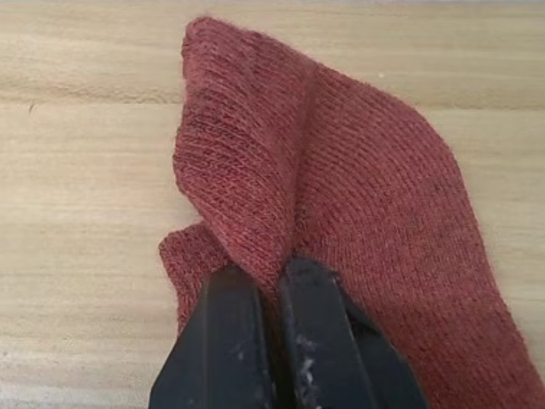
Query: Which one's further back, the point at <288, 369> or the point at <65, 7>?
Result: The point at <65, 7>
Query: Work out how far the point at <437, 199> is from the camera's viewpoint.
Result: 4.7 inches
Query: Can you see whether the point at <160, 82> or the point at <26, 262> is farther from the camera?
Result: The point at <160, 82>
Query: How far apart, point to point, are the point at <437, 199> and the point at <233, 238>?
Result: 1.9 inches
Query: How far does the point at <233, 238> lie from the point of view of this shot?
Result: 3.8 inches
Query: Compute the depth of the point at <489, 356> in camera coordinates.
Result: 4.0 inches
